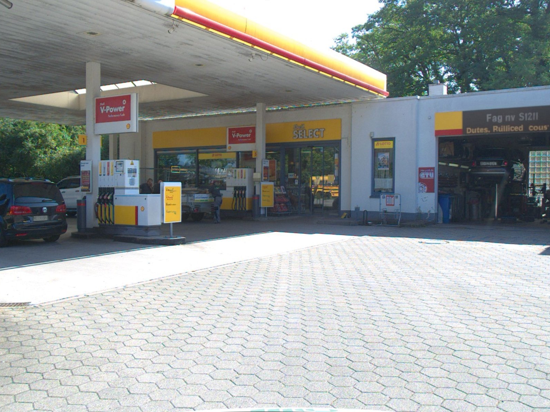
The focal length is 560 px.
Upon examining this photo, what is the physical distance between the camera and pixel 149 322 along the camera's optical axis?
6525 millimetres

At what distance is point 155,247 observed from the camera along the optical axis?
13.3 metres

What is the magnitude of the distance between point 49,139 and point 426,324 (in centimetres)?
3338

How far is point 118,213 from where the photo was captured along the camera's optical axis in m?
15.0

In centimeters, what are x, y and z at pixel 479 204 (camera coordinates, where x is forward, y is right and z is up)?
(2597, 950, 7)

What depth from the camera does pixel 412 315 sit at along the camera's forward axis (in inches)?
267

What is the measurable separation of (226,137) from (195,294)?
1807cm

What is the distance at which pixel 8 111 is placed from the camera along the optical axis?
25.2 meters

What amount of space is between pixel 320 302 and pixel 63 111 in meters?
21.6

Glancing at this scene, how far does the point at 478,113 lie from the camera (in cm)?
1966

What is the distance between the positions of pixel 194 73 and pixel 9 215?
22.9 feet

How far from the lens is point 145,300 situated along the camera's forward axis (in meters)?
7.69

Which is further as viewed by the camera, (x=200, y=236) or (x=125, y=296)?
(x=200, y=236)

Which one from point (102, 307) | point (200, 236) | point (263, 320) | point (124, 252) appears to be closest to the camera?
point (263, 320)

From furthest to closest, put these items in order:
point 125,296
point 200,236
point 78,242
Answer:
point 200,236 → point 78,242 → point 125,296

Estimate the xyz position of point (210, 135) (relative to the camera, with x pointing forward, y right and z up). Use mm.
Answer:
(26046, -3010, 3151)

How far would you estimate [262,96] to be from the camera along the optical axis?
21.7 metres

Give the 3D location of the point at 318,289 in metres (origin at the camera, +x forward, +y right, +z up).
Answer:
(8.51, 0.66, -1.21)

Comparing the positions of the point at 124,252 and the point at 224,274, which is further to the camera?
the point at 124,252

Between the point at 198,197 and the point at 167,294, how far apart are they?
13.2 meters

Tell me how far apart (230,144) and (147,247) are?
1123cm

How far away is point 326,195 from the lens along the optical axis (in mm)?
27200

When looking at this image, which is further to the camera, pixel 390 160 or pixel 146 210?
pixel 390 160
